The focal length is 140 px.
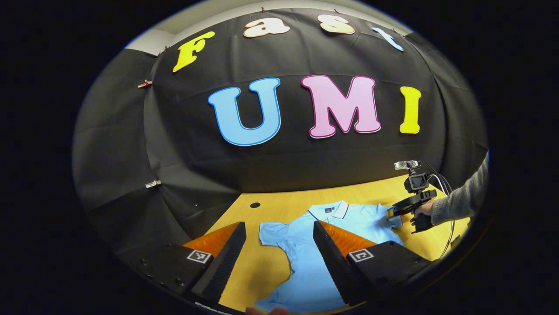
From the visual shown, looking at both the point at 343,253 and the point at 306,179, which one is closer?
the point at 343,253

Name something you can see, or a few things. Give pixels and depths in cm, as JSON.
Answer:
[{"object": "black cloth wall", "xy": [279, 166], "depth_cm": 68.5}]

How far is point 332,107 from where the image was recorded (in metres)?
0.532

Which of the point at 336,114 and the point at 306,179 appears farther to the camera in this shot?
the point at 306,179

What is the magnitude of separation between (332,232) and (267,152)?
0.567 m

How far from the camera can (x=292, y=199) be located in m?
0.687

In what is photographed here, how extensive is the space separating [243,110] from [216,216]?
74.1cm

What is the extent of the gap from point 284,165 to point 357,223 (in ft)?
1.467

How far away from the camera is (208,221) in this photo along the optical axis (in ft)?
2.400

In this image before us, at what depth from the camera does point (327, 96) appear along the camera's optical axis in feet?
1.700

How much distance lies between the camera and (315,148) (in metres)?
0.623

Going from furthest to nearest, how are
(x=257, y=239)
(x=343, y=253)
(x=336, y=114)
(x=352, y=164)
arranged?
1. (x=352, y=164)
2. (x=336, y=114)
3. (x=257, y=239)
4. (x=343, y=253)

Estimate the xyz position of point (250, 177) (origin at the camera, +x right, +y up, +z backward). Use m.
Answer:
(-0.151, -0.108, -0.735)

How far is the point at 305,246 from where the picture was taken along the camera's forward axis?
352 millimetres

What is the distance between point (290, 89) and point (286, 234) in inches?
25.81

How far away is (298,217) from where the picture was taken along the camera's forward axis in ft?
1.745

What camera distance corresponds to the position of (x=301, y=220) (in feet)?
1.634

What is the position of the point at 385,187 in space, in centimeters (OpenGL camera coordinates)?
(55.9, -16.5, -56.7)
